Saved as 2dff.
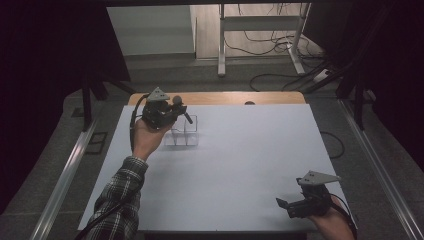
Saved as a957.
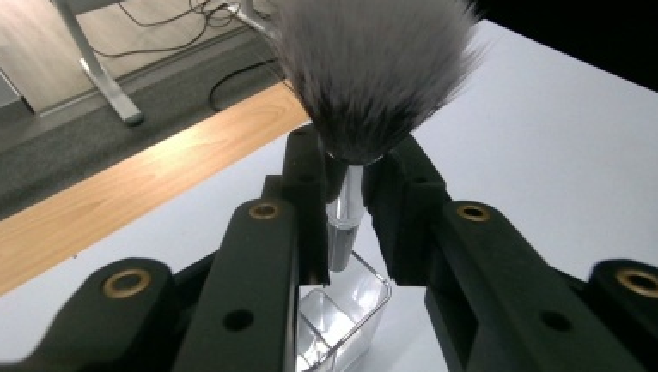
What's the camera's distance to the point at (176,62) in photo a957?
Estimated at 1.7 m.
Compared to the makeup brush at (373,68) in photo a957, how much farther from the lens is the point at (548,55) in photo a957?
The point at (548,55) in photo a957 sits 0.4 m further back.
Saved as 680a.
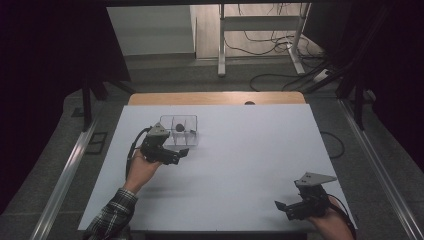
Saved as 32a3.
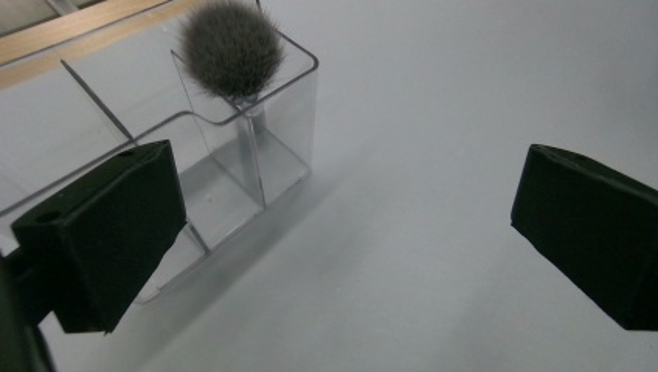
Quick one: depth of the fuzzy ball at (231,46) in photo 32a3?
Maybe 0.1 m.
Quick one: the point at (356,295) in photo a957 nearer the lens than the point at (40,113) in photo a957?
Yep.
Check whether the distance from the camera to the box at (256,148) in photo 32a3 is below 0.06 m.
Nope.
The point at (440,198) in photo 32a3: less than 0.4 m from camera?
Yep.
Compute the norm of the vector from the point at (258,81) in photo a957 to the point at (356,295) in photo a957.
Estimated: 1.5 m.
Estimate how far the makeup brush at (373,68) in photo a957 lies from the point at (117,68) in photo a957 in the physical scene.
1.9 m or so.
